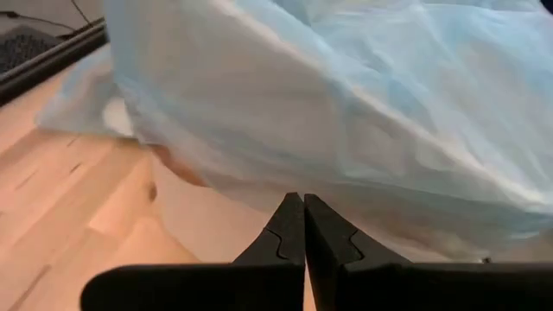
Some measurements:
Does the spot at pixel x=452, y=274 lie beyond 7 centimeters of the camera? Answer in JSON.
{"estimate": false}
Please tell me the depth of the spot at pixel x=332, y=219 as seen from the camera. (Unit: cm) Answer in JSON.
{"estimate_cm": 8.0}
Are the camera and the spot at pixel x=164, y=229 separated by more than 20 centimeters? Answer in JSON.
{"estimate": true}
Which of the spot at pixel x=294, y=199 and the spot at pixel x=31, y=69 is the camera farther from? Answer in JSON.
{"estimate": "spot at pixel x=31, y=69"}
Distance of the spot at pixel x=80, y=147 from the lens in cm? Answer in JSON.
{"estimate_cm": 35.3}
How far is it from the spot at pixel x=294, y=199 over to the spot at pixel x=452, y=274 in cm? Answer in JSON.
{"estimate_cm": 6.3}
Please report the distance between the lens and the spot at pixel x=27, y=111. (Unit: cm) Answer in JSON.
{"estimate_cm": 35.8}
